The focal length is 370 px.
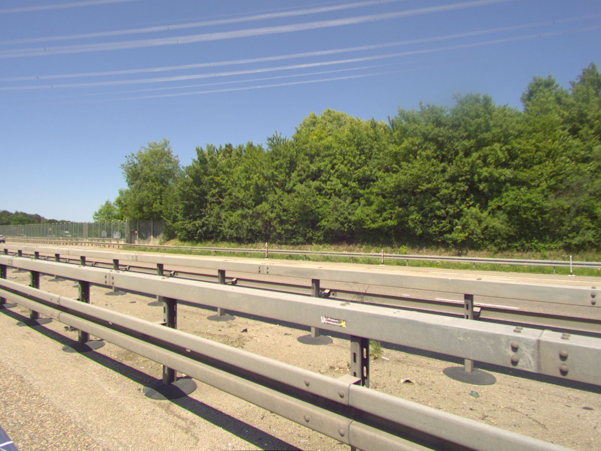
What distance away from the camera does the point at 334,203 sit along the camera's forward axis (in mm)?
33864

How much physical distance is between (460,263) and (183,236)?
102 feet

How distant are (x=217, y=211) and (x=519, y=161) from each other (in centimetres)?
2763

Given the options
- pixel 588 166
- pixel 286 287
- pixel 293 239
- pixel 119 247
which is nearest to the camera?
pixel 286 287

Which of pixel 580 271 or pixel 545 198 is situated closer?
pixel 580 271

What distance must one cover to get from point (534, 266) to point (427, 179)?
9493 millimetres

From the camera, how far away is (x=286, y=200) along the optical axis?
118 feet

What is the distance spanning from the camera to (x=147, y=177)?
47.3 metres

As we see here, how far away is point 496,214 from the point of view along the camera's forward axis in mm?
28024

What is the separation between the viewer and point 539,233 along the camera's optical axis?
26775mm

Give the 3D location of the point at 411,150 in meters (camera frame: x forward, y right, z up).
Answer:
(30.22, 8.63, 5.74)

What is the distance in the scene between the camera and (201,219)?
41657 mm

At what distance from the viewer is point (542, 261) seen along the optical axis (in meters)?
22.4

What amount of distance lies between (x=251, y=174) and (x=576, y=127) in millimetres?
29047

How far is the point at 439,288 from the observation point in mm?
12593

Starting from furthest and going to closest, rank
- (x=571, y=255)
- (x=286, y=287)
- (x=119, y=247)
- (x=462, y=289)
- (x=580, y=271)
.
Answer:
(x=119, y=247)
(x=571, y=255)
(x=580, y=271)
(x=462, y=289)
(x=286, y=287)

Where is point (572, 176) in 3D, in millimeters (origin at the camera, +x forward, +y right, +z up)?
(26367, 18001, 3181)

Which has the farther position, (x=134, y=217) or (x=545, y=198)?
(x=134, y=217)

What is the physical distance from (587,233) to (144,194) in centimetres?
4364

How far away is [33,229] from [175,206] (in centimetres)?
4656

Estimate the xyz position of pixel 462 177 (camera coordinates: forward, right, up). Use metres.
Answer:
(28.24, 11.73, 3.40)

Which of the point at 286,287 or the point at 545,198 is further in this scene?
the point at 545,198

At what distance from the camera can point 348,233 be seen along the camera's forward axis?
108ft
